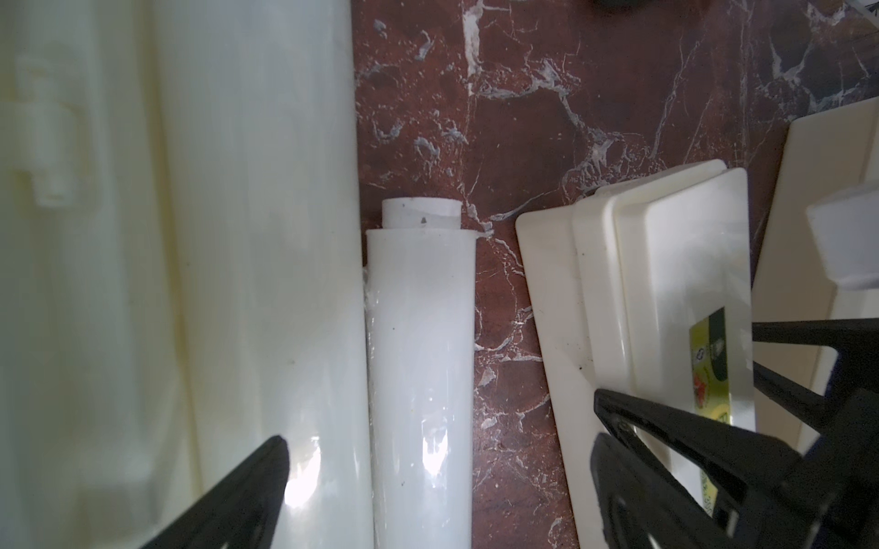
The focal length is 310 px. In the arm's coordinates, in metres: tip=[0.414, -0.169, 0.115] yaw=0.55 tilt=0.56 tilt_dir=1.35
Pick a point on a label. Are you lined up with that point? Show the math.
Label: pixel (709, 330)
Going straight down, the gripper lands at: (394, 383)
Error right in the image ≈ 0.145 m
Error up in the image ≈ 0.020 m
Image right, in the arm's axes = (cos(yaw), sin(yaw)) = (cos(0.55), sin(0.55)) = (0.853, 0.523)
Image up, in the arm's axes = (-sin(yaw), cos(yaw)) = (-0.523, 0.853)
Move = error right * image right + error up * image up = 0.145 * (0.853, 0.523) + 0.020 * (-0.523, 0.853) = (0.113, 0.093) m
Target = tip + move = (0.414, -0.169) + (0.113, 0.093) = (0.527, -0.076) m
Distance to move = sqrt(0.113^2 + 0.093^2) = 0.146 m
Lined up (within 0.02 m)? 0.146 >= 0.02, so no
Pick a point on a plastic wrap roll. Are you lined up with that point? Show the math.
Plastic wrap roll: pixel (419, 254)
Going straight down, the gripper lands at: (394, 383)
Error right in the image ≈ 0.010 m
Error up in the image ≈ 0.055 m
Image right, in the arm's axes = (cos(yaw), sin(yaw)) = (cos(0.55), sin(0.55)) = (0.853, 0.523)
Image up, in the arm's axes = (-sin(yaw), cos(yaw)) = (-0.523, 0.853)
Move = error right * image right + error up * image up = 0.010 * (0.853, 0.523) + 0.055 * (-0.523, 0.853) = (-0.020, 0.052) m
Target = tip + move = (0.414, -0.169) + (-0.020, 0.052) = (0.394, -0.117) m
Distance to move = sqrt((-0.020)^2 + 0.052^2) = 0.056 m
Lined up (within 0.02 m)? 0.056 >= 0.02, so no
